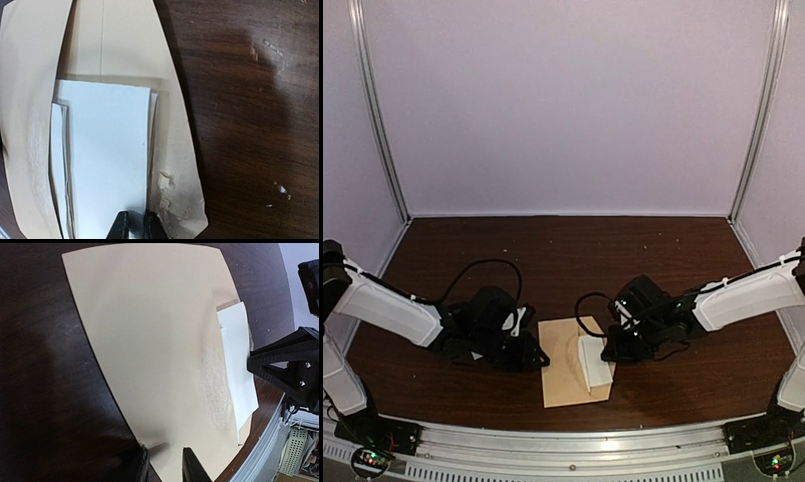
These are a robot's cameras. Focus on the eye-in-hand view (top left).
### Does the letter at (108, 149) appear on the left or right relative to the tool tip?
Left.

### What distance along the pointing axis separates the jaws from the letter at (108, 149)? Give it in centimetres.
1.7 cm.

